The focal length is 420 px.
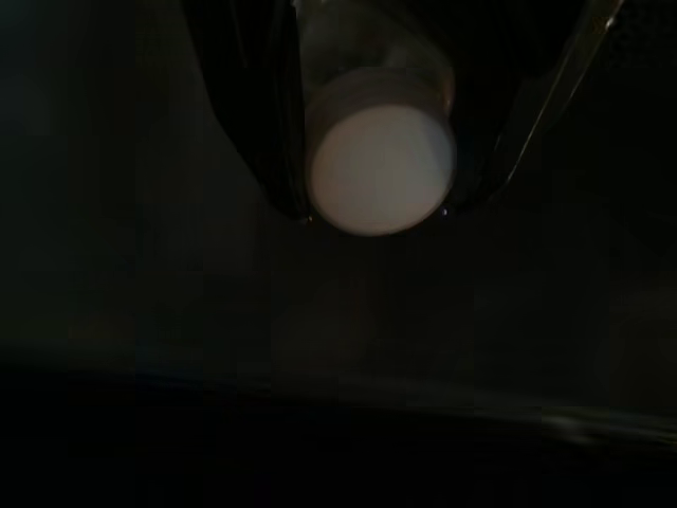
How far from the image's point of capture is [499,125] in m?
0.072

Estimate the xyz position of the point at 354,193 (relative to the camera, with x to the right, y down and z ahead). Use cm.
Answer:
(0.3, -1.4, 8.9)

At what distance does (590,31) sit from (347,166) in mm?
45

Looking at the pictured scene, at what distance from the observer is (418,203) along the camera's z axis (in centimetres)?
9.0

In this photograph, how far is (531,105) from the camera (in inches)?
2.59

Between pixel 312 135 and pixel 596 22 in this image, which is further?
pixel 312 135

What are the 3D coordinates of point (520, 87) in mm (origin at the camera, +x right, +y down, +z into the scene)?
(28, -27, 64)

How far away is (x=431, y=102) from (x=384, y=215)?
0.082 ft

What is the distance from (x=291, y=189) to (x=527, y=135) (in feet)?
0.149

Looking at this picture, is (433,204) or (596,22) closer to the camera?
(596,22)

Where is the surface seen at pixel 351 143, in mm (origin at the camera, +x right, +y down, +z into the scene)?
(3, -23, 82)

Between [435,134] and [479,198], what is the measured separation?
17 millimetres

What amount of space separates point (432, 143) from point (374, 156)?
0.011m

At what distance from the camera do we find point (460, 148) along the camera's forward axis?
0.083 metres

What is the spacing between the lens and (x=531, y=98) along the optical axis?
6.5 centimetres

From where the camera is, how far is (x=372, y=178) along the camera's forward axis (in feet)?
0.283

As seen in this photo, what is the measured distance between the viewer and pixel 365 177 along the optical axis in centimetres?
8.6

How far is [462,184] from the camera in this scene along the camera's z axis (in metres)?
0.087

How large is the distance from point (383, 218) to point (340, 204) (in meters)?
0.010

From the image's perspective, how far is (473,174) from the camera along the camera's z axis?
0.084m
